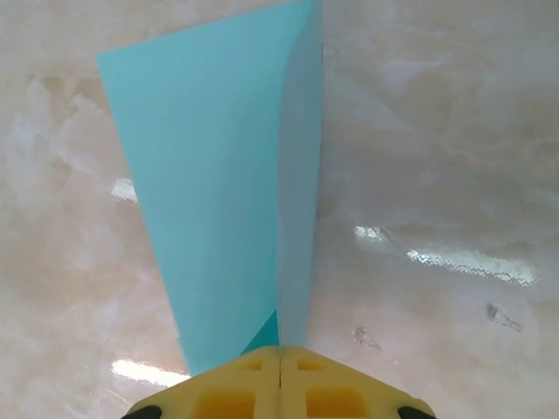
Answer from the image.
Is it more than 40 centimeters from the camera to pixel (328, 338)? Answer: no
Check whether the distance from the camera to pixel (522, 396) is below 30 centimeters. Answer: yes
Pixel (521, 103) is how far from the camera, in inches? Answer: 5.8 inches
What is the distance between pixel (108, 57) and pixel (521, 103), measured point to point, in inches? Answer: 6.7 inches
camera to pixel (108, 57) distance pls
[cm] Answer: 16.2 centimeters
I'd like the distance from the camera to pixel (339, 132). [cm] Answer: 15.4 centimeters
